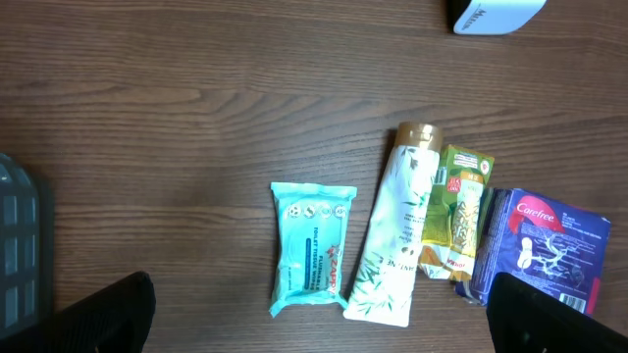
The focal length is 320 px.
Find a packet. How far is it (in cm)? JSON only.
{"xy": [312, 205], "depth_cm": 31.7}
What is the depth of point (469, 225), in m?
0.313
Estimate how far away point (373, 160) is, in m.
0.356
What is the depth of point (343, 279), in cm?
34.0
